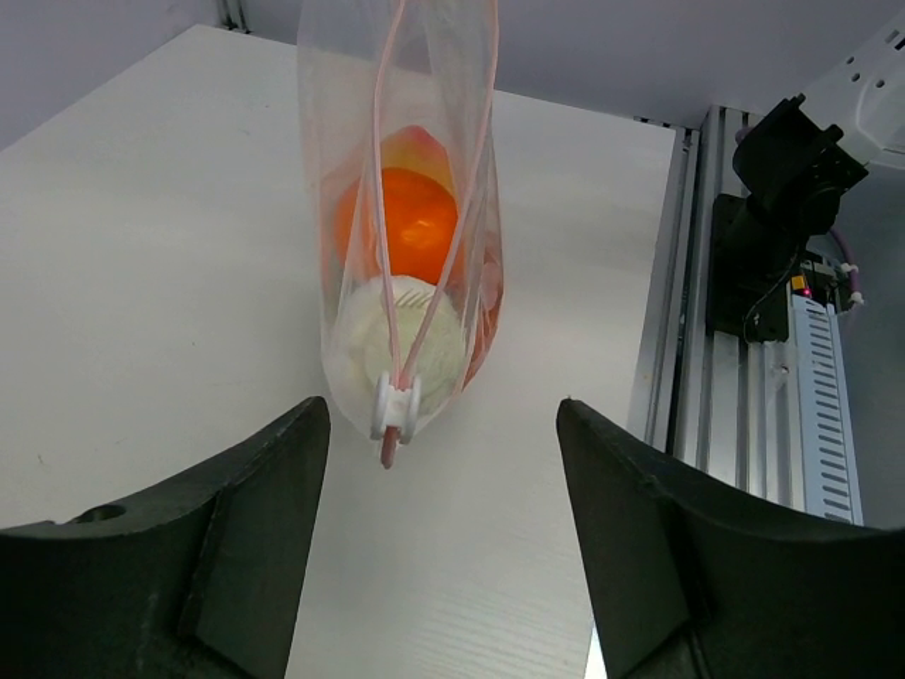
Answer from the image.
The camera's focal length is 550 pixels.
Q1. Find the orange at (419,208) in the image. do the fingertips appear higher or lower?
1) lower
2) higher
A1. 1) lower

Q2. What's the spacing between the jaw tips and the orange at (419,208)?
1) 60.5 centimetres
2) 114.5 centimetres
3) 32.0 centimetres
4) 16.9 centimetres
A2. 4) 16.9 centimetres

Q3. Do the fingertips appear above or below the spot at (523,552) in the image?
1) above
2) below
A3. 1) above

